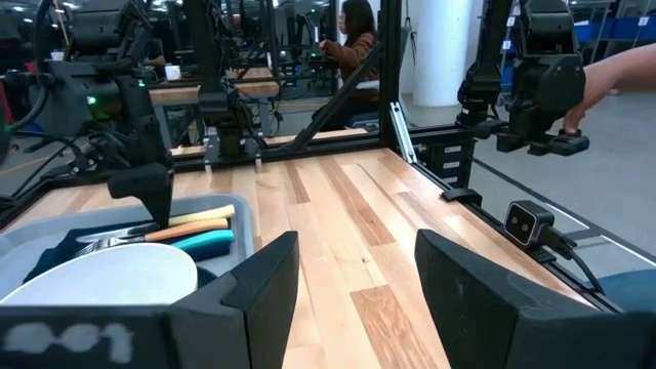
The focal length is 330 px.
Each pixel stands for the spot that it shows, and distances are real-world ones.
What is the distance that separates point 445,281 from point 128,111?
0.428 m

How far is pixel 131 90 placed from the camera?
393 mm

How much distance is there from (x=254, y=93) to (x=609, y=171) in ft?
9.246

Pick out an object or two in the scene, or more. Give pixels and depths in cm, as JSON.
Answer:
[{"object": "table", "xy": [333, 226], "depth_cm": 49.5}]

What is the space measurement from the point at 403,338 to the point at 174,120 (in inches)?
87.49

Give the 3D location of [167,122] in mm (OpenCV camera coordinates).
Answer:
(-964, -390, 1957)

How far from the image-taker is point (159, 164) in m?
0.420

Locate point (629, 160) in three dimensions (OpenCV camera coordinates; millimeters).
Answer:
(2570, -239, 2817)

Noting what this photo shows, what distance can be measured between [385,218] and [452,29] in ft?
13.207

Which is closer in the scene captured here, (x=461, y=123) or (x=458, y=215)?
(x=458, y=215)

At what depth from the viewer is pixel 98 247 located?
450mm

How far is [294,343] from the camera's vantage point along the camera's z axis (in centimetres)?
31.0

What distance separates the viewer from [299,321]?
0.335 meters

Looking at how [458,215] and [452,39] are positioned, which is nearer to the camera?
[458,215]

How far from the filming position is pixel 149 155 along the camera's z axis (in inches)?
16.36

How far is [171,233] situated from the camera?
45.8cm

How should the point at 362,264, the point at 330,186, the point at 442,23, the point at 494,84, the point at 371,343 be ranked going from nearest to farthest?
the point at 371,343, the point at 362,264, the point at 330,186, the point at 494,84, the point at 442,23

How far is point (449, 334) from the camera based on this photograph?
0.275ft
